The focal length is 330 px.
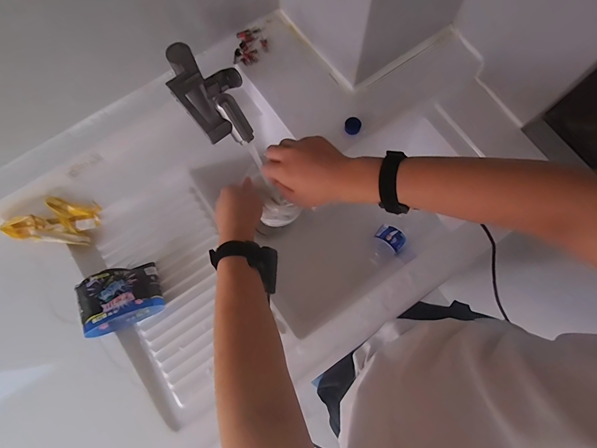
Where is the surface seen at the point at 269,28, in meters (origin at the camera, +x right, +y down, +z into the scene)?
(-0.057, -0.382, 0.684)

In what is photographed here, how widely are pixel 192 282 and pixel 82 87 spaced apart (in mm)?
391

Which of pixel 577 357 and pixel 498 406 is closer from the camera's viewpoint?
pixel 498 406

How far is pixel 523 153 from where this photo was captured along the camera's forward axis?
64.4 centimetres

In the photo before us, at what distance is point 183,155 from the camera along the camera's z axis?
679mm

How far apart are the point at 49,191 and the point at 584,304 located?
906mm

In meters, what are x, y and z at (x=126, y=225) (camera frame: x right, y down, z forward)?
(-0.341, 0.006, 0.664)

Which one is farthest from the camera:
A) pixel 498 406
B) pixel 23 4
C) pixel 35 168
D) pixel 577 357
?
pixel 35 168

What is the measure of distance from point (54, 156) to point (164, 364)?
430mm

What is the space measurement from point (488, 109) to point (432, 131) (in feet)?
0.38

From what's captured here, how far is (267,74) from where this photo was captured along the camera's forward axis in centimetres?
65.8

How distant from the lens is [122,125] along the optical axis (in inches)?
25.58

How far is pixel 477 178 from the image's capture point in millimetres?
363

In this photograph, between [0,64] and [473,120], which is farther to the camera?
[473,120]

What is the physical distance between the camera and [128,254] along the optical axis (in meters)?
0.66

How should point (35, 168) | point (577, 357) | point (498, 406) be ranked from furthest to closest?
1. point (35, 168)
2. point (577, 357)
3. point (498, 406)

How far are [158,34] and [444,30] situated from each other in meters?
0.53

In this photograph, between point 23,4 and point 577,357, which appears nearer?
point 577,357

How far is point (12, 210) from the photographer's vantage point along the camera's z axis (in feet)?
2.06

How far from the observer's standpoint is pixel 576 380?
0.869 ft

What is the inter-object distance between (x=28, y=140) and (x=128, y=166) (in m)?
0.16

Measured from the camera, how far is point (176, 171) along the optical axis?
26.95 inches

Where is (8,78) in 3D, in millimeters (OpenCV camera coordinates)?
(-458, -228, 549)
